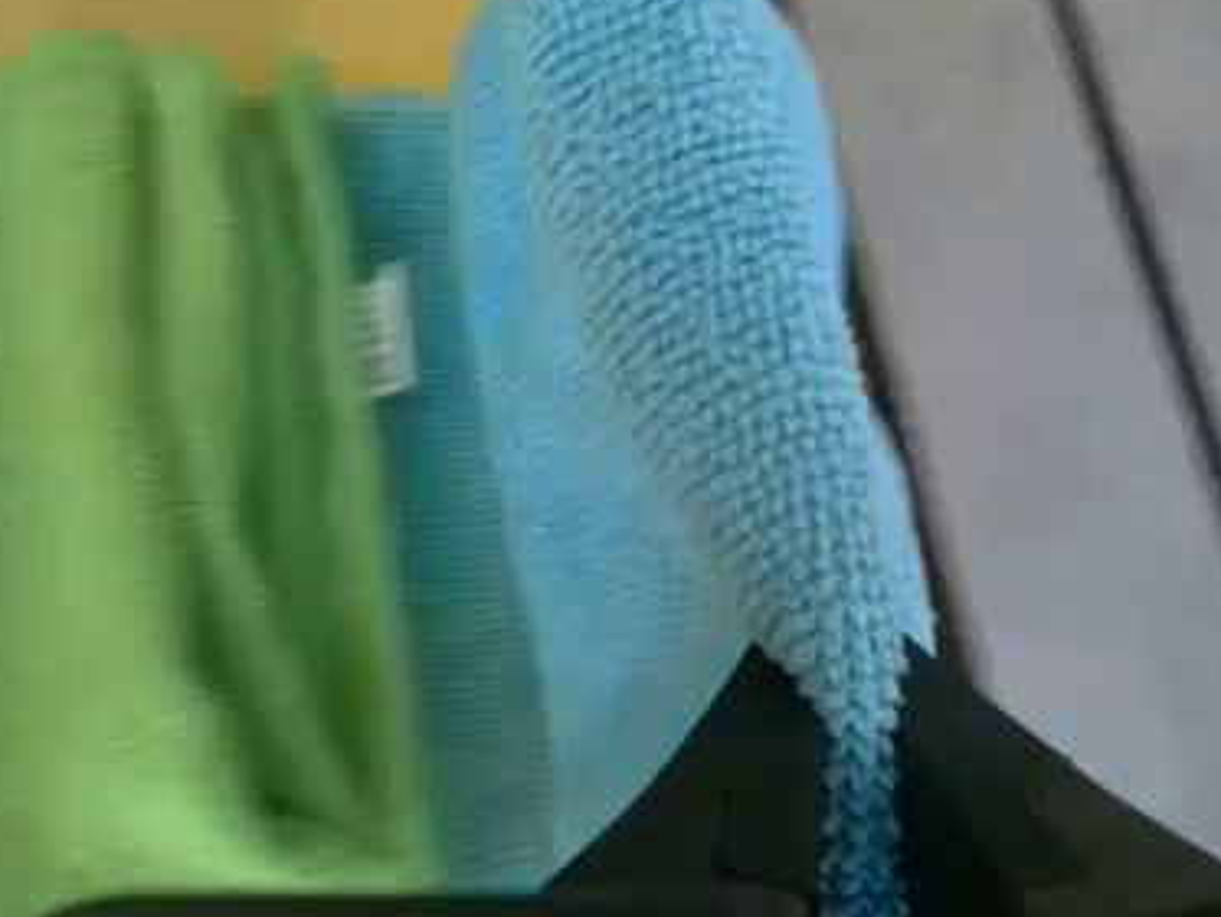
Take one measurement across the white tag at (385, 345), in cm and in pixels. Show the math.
Actual size ≈ 2.6 cm
Edges: (380, 267), (389, 395)
Size in pixels = √((389 - 380)² + (395 - 267)²) = 128 px
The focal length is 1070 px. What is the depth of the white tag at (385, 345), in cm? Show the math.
Distance = focal length × actual size / size in pixels = 1070 × 2.6 / 128 = 21.7 cm
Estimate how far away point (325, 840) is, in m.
0.179
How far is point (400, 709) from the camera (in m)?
0.188
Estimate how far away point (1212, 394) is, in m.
1.577
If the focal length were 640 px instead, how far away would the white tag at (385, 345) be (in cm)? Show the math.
Distance = focal length × actual size / size in pixels = 640 × 2.6 / 128 = 13.0 cm
